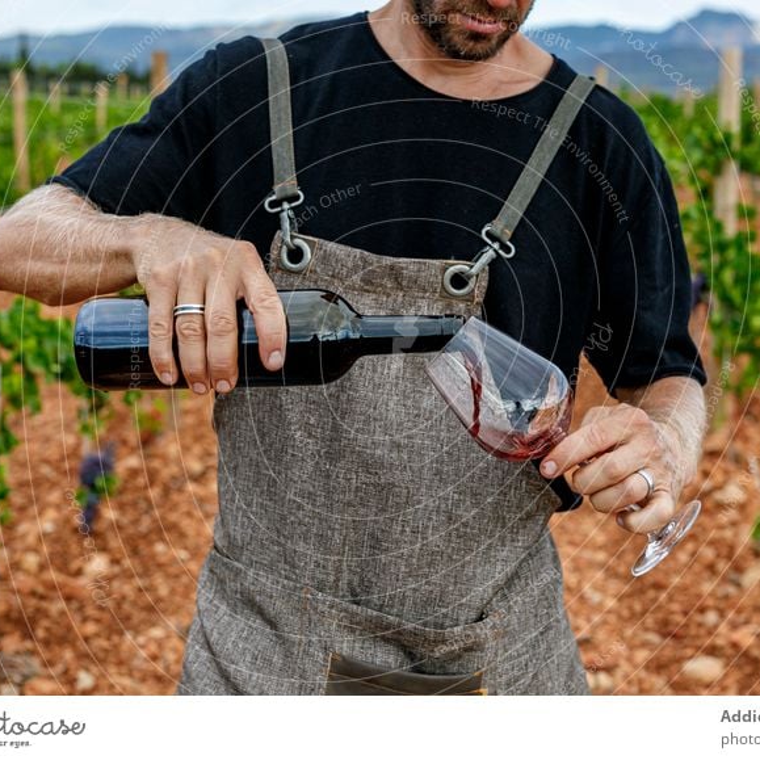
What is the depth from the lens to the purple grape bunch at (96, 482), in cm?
317.0
